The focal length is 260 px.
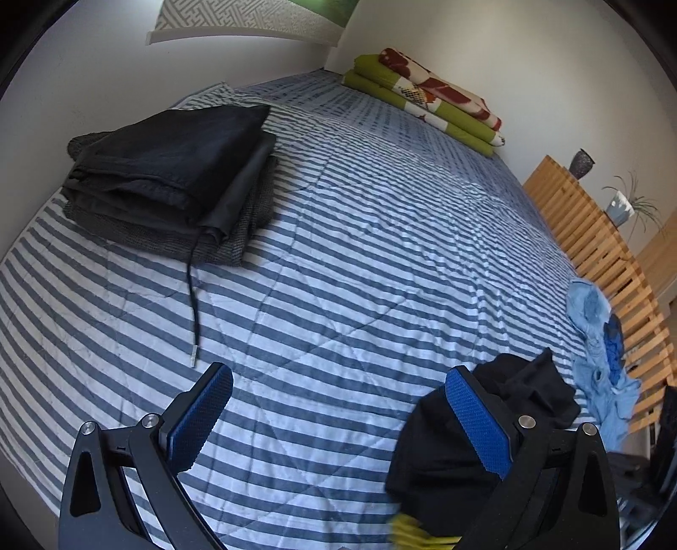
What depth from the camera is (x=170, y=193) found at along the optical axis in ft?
0.605

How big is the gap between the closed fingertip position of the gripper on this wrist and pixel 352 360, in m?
0.118

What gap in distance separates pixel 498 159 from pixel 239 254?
1.755m

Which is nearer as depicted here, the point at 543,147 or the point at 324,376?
the point at 324,376

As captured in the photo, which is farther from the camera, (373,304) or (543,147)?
(543,147)

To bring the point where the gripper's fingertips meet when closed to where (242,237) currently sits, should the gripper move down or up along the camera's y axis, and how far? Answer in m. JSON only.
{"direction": "up", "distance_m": 0.087}

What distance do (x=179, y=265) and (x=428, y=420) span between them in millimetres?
294

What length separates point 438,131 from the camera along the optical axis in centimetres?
103.9

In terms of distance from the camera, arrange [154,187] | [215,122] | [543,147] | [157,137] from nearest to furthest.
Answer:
[154,187] → [157,137] → [215,122] → [543,147]

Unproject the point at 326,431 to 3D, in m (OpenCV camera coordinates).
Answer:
(-0.011, 0.119, 0.196)

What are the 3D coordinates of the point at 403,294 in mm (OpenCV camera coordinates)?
(77, 6, 314)

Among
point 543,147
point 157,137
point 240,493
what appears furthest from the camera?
point 543,147

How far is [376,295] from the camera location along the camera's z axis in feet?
0.983

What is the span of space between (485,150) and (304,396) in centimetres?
143.3

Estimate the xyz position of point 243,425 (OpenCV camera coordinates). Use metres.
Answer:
(-0.077, 0.108, 0.177)

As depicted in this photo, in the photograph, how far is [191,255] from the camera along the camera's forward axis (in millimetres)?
215

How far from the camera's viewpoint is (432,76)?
90.5 centimetres

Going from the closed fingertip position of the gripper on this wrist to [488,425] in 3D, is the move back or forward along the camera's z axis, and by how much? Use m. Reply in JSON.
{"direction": "back", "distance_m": 0.062}

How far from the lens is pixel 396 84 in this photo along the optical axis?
0.949m

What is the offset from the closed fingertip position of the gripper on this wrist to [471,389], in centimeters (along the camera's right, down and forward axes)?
(5.0, 0.3, -4.5)

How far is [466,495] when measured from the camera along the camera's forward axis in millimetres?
166

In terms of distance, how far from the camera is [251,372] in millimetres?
205

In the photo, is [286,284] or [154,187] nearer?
[154,187]

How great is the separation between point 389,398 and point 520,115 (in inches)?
77.70

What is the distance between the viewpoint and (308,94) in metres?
0.733

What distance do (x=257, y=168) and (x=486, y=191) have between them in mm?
759

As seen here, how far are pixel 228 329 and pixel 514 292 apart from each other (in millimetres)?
466
